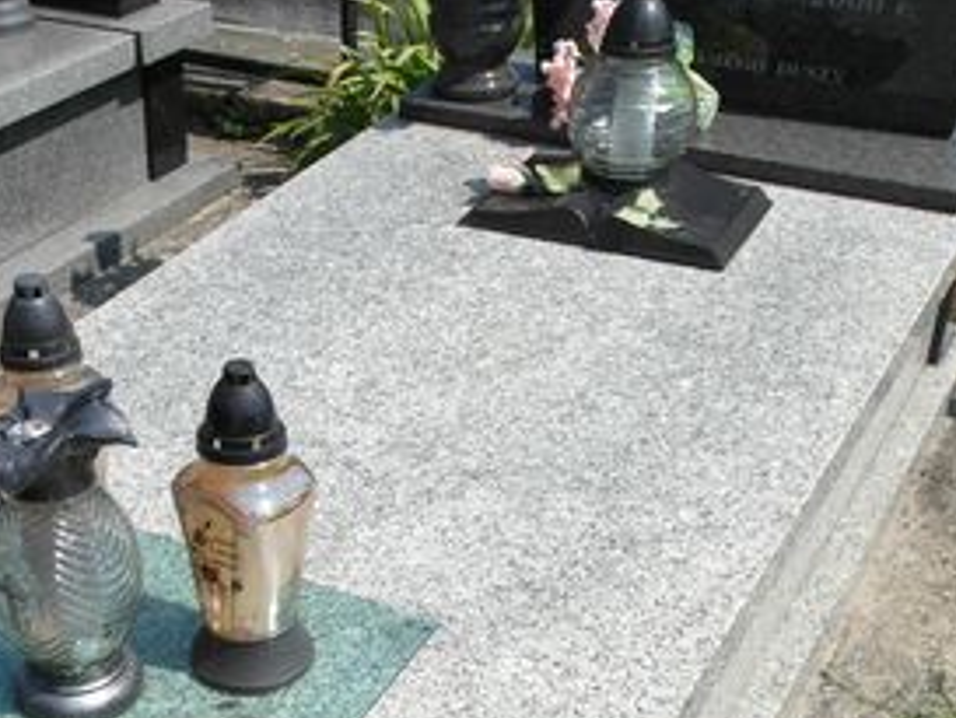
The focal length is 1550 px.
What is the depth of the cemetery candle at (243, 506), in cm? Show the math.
Edges: (243, 358), (243, 694)
Real span ≈ 31.0 cm
Span in pixels = 694 − 358 = 336 px
Depth = focal length × real span / span in pixels = 1550 × 31.0 / 336 = 143.0 cm
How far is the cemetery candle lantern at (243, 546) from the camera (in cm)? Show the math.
Edges: (243, 358), (243, 695)
Real span ≈ 31.1 cm
Span in pixels = 695 − 358 = 337 px
Depth = focal length × real span / span in pixels = 1550 × 31.1 / 337 = 143.0 cm
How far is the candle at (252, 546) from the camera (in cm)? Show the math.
Edges: (243, 358), (243, 694)
Real span ≈ 31.0 cm
Span in pixels = 694 − 358 = 336 px
Depth = focal length × real span / span in pixels = 1550 × 31.0 / 336 = 143.0 cm
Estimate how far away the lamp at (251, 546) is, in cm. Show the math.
Edges: (243, 358), (243, 695)
Real span ≈ 31.1 cm
Span in pixels = 695 − 358 = 337 px
Depth = focal length × real span / span in pixels = 1550 × 31.1 / 337 = 143.0 cm
